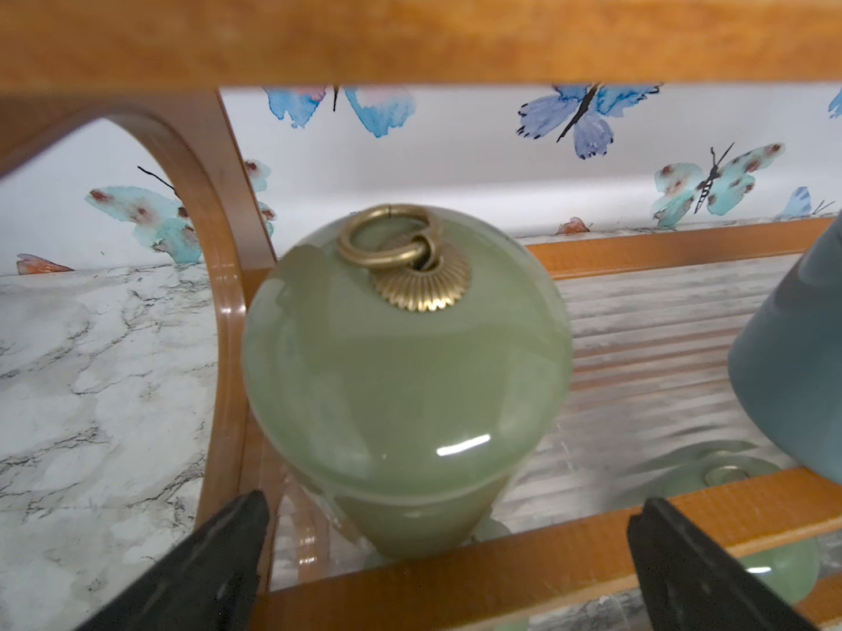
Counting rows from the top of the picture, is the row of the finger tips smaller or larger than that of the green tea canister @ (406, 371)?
larger
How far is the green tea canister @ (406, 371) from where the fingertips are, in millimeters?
43
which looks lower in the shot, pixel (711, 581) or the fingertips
pixel (711, 581)
